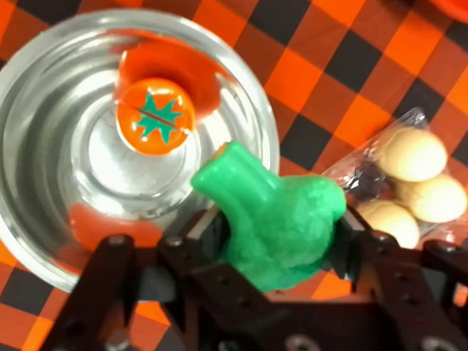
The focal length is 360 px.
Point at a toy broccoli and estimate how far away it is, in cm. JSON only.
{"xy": [286, 222], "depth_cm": 13.5}
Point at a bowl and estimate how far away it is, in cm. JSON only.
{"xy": [33, 161], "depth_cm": 25.2}
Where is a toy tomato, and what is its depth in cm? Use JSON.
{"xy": [154, 119], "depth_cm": 24.3}
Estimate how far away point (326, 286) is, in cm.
37.6
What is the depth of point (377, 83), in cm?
32.2
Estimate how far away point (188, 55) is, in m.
0.23
